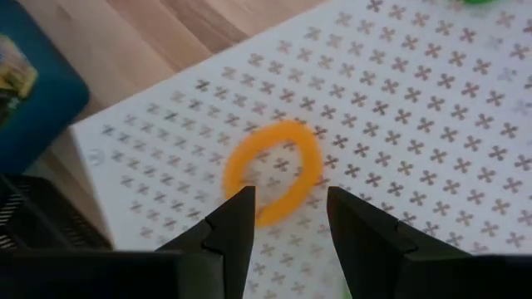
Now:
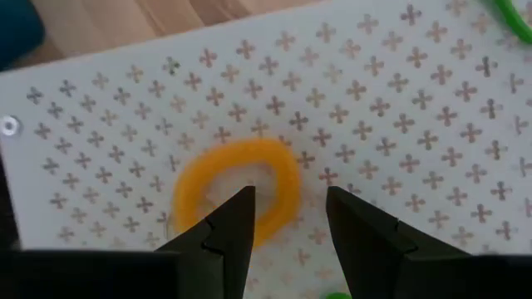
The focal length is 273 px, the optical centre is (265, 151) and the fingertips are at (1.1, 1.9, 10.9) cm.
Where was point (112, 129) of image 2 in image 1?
[167, 142]
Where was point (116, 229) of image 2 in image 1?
[182, 220]
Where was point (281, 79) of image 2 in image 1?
[288, 75]
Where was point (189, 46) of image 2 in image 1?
[213, 67]
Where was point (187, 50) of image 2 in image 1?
[212, 71]
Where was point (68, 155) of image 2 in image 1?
[138, 170]
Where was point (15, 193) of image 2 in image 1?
[104, 207]
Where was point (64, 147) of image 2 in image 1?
[134, 164]
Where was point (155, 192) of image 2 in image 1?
[208, 184]
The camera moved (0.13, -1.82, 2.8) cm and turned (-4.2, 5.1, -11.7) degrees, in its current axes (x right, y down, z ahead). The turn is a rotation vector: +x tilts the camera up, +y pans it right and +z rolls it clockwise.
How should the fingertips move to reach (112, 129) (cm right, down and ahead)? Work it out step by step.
Match in image 1: (167, 142)
Lens distortion: small
Without the rotation = (167, 142) rotated by (4.2, -5.1, 11.7) degrees = (144, 98)
Disparity in x = 144 - 112 = 32 px
Pixels from centre = 144 - 265 = -121 px
Depth = (focal length · move right - pixels from centre · move ahead) / disparity = (273 · 0.13 - (-121) · 2.8) / 32 = (35.49 - (-338.8)) / 32 = 374.29 / 32 = 11.7 cm
Right of the camera = (x - centre x) · depth / focal length = (112 - 265) · 11.7 / 273 = -6.6 cm
Down from the camera = (y - centre y) · depth / focal length = (129 - 151) · 11.7 / 273 = -0.9 cm
From the fingertips = (right, down, depth) - fingertips = (-6.6, -0.9, 11.7) - (1.1, 1.9, 10.9) = (-7.7, -2.8, 0.8) cm
Would the fingertips close on that exact spot? no
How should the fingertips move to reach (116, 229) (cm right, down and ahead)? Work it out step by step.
Match in image 1: (182, 220)
Lens distortion: small
Without the rotation = (182, 220) rotated by (4.2, -5.1, 11.7) degrees = (145, 180)
Disparity in y = 180 - 229 = -49 px
Pixels from centre = 180 - 151 = 29 px
Depth = (focal length · move down - pixels from centre · move ahead) / disparity = (273 · (-1.82) - 29 · 2.8) / (-49) = (-496.86 - 81.2) / (-49) = -578.06 / (-49) = 11.8 cm
Right of the camera = (x - centre x) · depth / focal length = (116 - 265) · 11.8 / 273 = -6.4 cm
Down from the camera = (y - centre y) · depth / focal length = (229 - 151) · 11.8 / 273 = 3.4 cm
From the fingertips = (right, down, depth) - fingertips = (-6.4, 3.4, 11.8) - (1.1, 1.9, 10.9) = (-7.5, 1.5, 0.9) cm
Would the fingertips close on that exact spot? no
